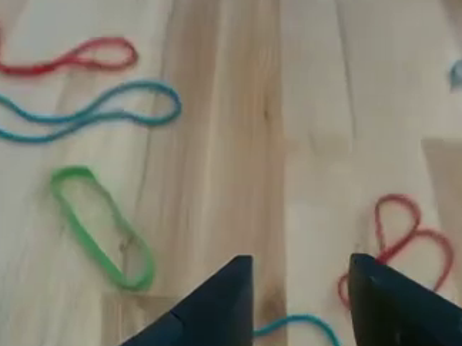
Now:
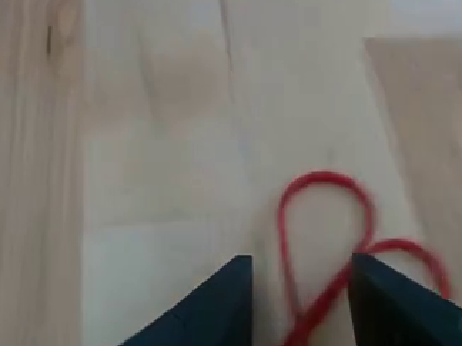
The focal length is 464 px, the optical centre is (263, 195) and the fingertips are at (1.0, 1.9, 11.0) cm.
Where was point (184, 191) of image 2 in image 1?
[331, 194]
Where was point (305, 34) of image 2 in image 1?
[392, 130]
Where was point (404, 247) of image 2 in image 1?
[431, 233]
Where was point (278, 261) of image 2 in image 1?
[375, 233]
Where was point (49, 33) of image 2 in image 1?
[265, 111]
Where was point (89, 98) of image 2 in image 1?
[285, 146]
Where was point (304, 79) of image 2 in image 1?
[390, 151]
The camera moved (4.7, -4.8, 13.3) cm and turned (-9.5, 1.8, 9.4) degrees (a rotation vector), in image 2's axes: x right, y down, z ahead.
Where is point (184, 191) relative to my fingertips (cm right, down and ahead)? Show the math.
In image 1: (331, 194)
Lens distortion: small
With the camera's turn undone = (331, 194) rotated by (9.5, -1.8, -9.4) degrees = (310, 107)
Parallax in x = 310 - 184 = 126 px
Pixels from centre = 310 - 263 = 47 px
Depth = (focal length × move right - pixels from centre × move ahead) / parallax = (464 × 4.7 - 47 × 13.3) / 126 = (2180.8 - 625.1) / 126 = 1555.7 / 126 = 12.3 cm
Right of the camera = (x - centre x) × depth / focal length = (184 - 263) × 12.3 / 464 = -2.1 cm
Down from the camera = (y - centre y) × depth / focal length = (191 - 195) × 12.3 / 464 = -0.1 cm
From the fingertips = (right, down, depth) - fingertips = (-2.1, -0.1, 12.3) - (1.0, 1.9, 11.0) = (-3.1, -2.0, 1.3) cm
Would the fingertips close on that exact spot? no
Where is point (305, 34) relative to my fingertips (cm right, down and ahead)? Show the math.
In image 1: (392, 130)
Lens distortion: small
With the camera's turn undone = (392, 130) rotated by (9.5, -1.8, -9.4) degrees = (362, 30)
Parallax in x = 362 - 305 = 57 px
Pixels from centre = 362 - 263 = 99 px
Depth = (focal length × move right - pixels from centre × move ahead) / parallax = (464 × 4.7 - 99 × 13.3) / 57 = (2180.8 - 1316.7) / 57 = 864.1 / 57 = 15.2 cm
Right of the camera = (x - centre x) × depth / focal length = (305 - 263) × 15.2 / 464 = 1.4 cm
Down from the camera = (y - centre y) × depth / focal length = (34 - 195) × 15.2 / 464 = -5.3 cm
From the fingertips = (right, down, depth) - fingertips = (1.4, -5.3, 15.2) - (1.0, 1.9, 11.0) = (0.4, -7.2, 4.2) cm
Would the fingertips close on that exact spot? no
